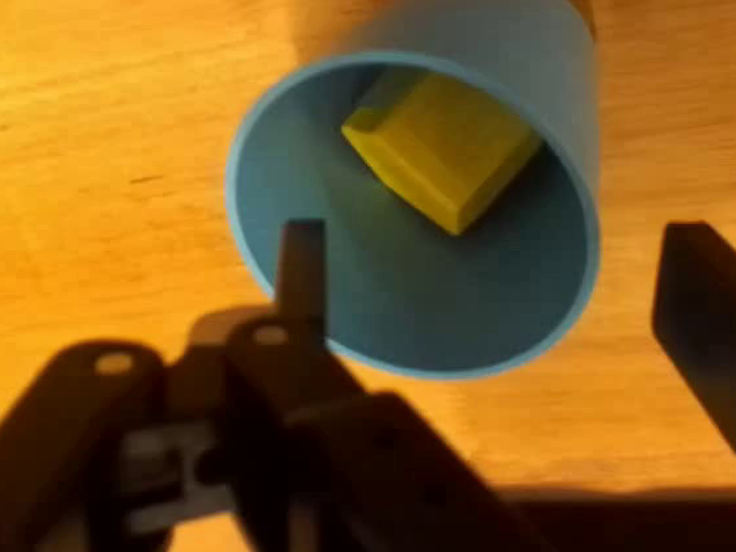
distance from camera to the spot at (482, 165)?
22.1cm.

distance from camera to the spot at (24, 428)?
10.2cm.

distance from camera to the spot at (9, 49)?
29.1cm.

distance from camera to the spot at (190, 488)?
11.7cm.

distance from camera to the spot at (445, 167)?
22.0cm.

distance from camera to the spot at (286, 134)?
20.5cm.

